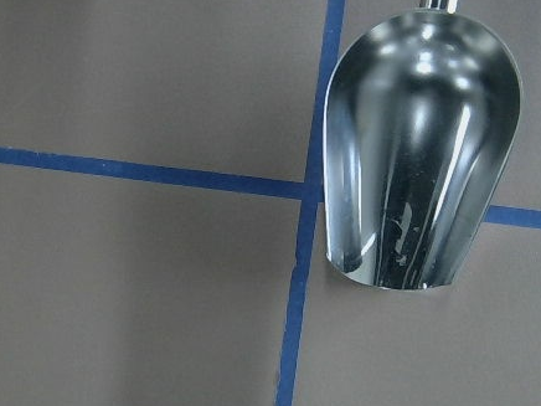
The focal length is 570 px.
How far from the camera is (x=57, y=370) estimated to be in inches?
13.70

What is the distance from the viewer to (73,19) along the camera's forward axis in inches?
14.01

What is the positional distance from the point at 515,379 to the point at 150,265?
219 millimetres

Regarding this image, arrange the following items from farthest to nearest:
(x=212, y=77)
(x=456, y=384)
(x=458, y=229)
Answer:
(x=212, y=77), (x=456, y=384), (x=458, y=229)

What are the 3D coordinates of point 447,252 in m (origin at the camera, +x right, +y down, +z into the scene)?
(0.093, 0.026, 0.301)

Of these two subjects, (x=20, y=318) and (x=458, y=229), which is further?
(x=20, y=318)

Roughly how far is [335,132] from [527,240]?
125 millimetres

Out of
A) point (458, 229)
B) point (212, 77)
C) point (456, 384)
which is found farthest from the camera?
point (212, 77)

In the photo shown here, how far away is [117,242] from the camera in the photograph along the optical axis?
1.138 ft

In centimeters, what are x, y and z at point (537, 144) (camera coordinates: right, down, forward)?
(14.9, -3.3, 32.1)

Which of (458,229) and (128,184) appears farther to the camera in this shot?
(128,184)

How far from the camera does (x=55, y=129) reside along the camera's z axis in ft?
1.16

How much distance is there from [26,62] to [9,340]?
0.17 m

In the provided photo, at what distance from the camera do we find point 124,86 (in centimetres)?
35.0

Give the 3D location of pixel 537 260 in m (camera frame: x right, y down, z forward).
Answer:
(0.149, 0.032, 0.318)

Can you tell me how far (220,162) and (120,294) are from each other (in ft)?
0.33

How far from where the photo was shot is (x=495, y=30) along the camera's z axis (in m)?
0.33

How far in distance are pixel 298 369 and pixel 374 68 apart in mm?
173

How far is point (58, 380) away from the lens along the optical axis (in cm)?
34.8

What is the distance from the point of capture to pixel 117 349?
0.34 m

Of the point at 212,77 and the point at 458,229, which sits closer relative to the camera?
the point at 458,229

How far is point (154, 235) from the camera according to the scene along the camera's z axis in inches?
13.56

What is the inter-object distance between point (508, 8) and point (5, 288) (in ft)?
1.12
